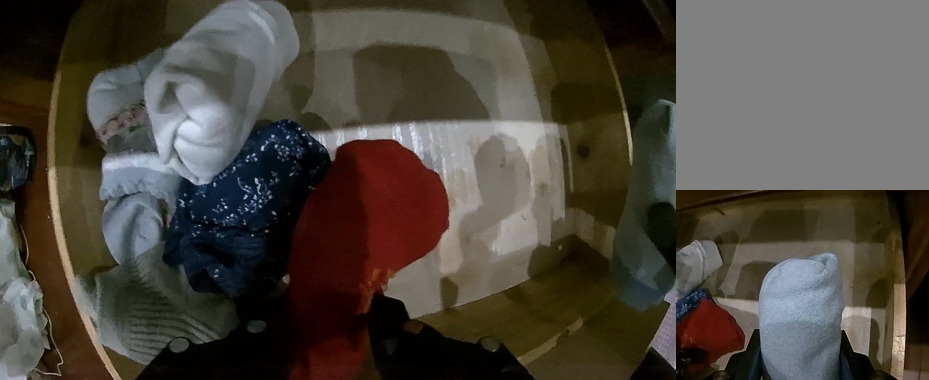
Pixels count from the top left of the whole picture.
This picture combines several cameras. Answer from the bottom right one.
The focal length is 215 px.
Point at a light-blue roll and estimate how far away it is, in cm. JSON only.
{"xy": [803, 344], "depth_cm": 8.8}
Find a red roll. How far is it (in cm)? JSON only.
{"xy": [709, 333], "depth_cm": 21.7}
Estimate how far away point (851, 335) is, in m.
0.224
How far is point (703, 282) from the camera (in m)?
0.306
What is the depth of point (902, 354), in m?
0.142
